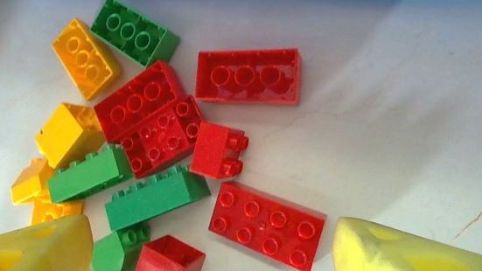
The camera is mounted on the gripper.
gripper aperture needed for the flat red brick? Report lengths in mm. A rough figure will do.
33 millimeters

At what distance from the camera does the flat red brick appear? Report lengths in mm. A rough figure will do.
197 millimeters

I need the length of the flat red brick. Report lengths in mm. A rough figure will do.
63 millimeters

